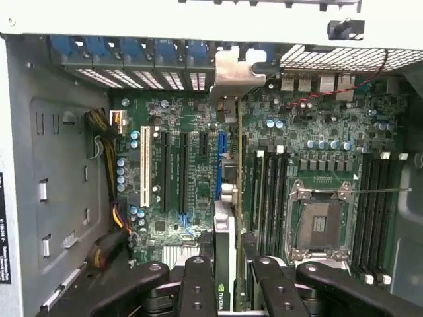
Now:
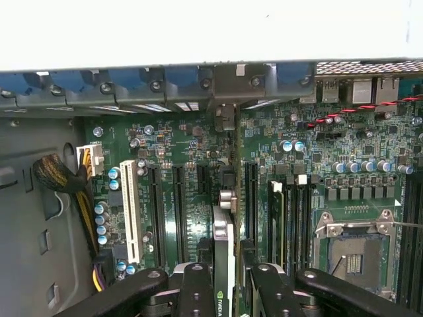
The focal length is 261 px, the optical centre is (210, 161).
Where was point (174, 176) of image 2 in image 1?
[181, 140]
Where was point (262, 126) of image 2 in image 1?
[252, 107]
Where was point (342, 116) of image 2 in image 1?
[314, 104]
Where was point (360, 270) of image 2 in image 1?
[324, 229]
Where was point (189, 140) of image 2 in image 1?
[195, 114]
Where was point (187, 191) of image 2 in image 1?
[190, 154]
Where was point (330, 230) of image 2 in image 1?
[301, 194]
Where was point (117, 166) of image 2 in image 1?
[138, 129]
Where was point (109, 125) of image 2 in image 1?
[134, 97]
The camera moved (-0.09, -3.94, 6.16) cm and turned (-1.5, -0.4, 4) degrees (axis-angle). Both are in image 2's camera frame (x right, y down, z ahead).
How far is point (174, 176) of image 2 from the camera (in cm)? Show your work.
Match in image 1: (181, 140)
Lens distortion: small
Without the rotation = (181, 140) rotated by (1.5, 0.4, -4) degrees = (181, 135)
Parallax in y = 135 − 176 = -41 px
Pixels from centre = 135 − 161 = -26 px
Depth = (focal length × move down − pixels from centre × move ahead) / parallax = (261 × (-3.94) − (-26) × 6.16) / (-41) = (-1028.34 − (-160.16)) / (-41) = -868.18 / (-41) = 21.2 cm
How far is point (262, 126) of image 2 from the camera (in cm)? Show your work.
Match in image 1: (252, 107)
Lens distortion: small
Without the rotation = (252, 107) rotated by (1.5, 0.4, -4) degrees = (250, 97)
Parallax in y = 97 − 126 = -29 px
Pixels from centre = 97 − 161 = -64 px
Depth = (focal length × move down − pixels from centre × move ahead) / parallax = (261 × (-3.94) − (-64) × 6.16) / (-29) = (-1028.34 − (-394.24)) / (-29) = -634.1 / (-29) = 21.9 cm
